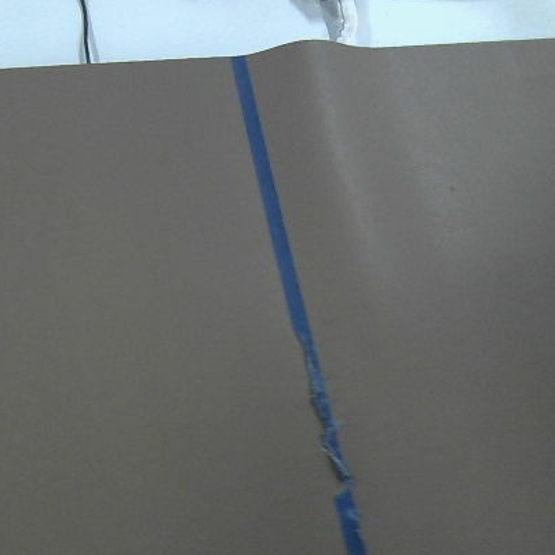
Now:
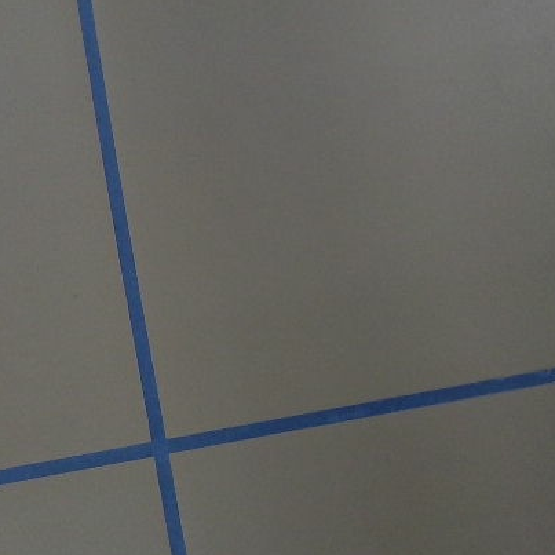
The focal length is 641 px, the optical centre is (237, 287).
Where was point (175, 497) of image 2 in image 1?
out of view
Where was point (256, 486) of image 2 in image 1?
out of view
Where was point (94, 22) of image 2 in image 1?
out of view
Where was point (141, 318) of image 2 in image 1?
out of view
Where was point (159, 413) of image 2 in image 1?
out of view
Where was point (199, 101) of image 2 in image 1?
out of view
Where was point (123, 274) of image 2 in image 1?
out of view
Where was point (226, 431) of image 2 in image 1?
out of view
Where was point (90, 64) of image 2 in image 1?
out of view
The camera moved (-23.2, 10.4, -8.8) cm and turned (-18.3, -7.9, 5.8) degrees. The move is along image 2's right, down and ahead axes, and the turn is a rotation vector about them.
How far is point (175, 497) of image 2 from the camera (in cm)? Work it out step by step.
Match in image 1: out of view, so can't triangulate
Depth ≈ 42.2 cm
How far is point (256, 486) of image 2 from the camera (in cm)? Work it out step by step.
Match in image 1: out of view, so can't triangulate
Depth ≈ 42.2 cm
